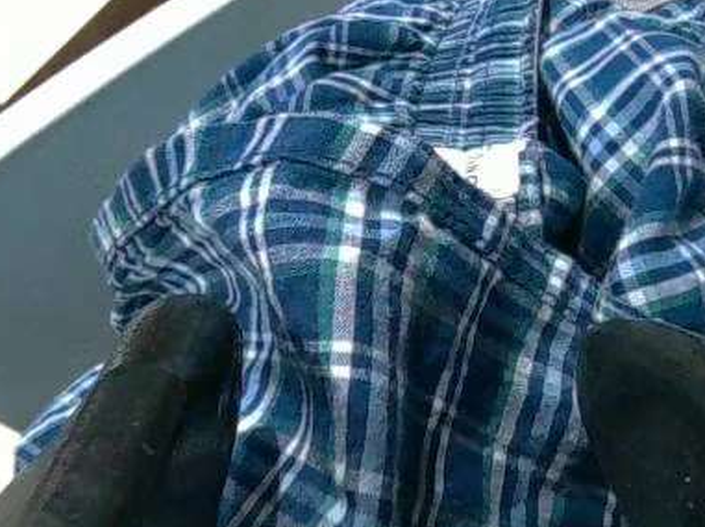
1. How far does the surface at x=502, y=280 lie from the point of view of this shot?
4.9 in
2. distance from camera to the plaid shirt at x=420, y=289?
4.6 in
3. Of the surface at x=422, y=433 and the surface at x=28, y=285, which one is farther from the camera?
the surface at x=28, y=285
